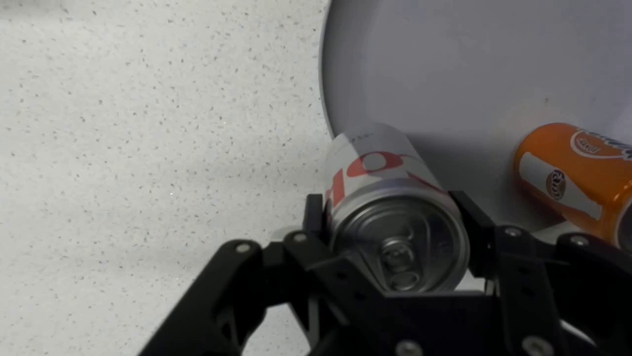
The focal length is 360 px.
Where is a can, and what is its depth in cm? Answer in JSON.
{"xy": [396, 228], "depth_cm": 14.0}
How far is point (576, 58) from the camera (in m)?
0.256
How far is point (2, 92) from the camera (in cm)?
26.5
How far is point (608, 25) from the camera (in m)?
0.248
